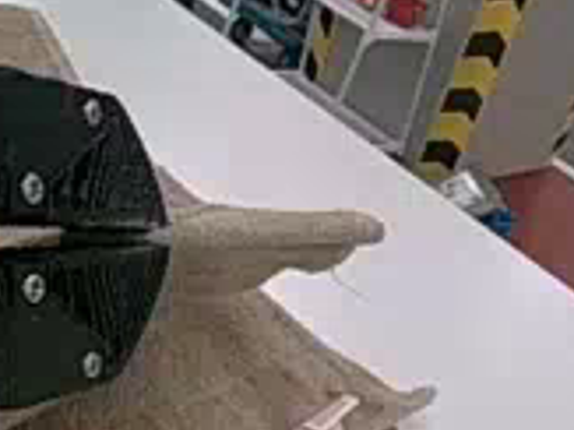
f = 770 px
How far from the surface at (346,333) is the surface at (262,100)?
A) 10.5 inches B) 36.4 inches C) 5.6 inches D) 19.5 inches
A) 10.5 inches
distance from camera to the surface at (117,61)?
A) 23.2 inches B) 96.3 inches C) 196.0 inches D) 47.3 inches
A) 23.2 inches
Estimate, in the real 3D scene, the distance from the surface at (128,424) to the surface at (117,61).
A) 56.2 inches B) 111.7 inches C) 28.3 inches D) 14.2 inches
D) 14.2 inches
Tell me the distance between the surface at (551,287) and the surface at (547,47).
A) 87.2 inches B) 171.3 inches
A) 87.2 inches
